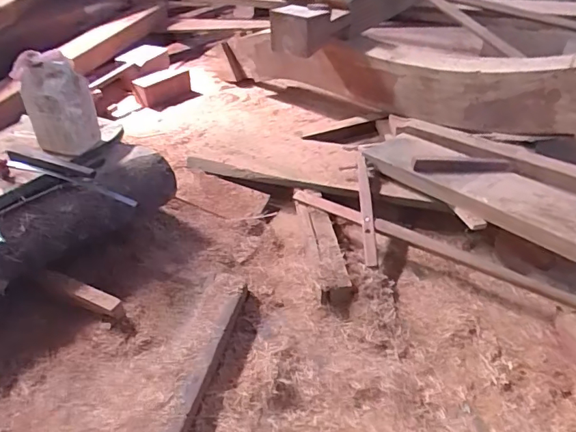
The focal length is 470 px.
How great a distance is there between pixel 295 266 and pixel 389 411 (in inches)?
26.56

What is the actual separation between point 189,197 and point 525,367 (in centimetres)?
150.3

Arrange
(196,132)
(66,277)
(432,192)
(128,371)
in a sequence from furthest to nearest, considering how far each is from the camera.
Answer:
(196,132)
(432,192)
(66,277)
(128,371)

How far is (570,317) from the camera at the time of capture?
1663 mm

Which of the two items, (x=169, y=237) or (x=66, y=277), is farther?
(x=169, y=237)

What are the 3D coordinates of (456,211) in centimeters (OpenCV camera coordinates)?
(67.6, -1.8, 196.2)

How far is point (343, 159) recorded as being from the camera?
2224 mm

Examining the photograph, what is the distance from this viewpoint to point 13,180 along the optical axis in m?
1.73

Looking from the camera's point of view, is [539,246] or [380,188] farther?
[380,188]

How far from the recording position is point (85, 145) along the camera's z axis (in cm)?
184.5

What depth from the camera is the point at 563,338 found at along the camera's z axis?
5.306 feet

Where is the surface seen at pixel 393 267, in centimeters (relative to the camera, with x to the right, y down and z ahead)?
(43.1, 21.3, 198.9)

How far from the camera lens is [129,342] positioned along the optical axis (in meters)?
1.63

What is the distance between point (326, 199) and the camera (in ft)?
6.80

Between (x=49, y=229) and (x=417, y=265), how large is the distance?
1.43m

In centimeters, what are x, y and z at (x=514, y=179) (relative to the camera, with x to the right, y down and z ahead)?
(90.5, -14.7, 197.1)

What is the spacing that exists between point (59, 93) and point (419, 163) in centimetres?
147.3

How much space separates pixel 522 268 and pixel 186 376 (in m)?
1.34

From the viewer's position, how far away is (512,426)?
139.1 centimetres

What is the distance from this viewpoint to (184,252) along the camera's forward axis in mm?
2020

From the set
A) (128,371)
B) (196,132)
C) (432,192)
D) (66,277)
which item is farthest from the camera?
(196,132)

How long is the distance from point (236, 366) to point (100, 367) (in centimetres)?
46.4

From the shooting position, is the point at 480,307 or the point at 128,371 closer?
the point at 128,371
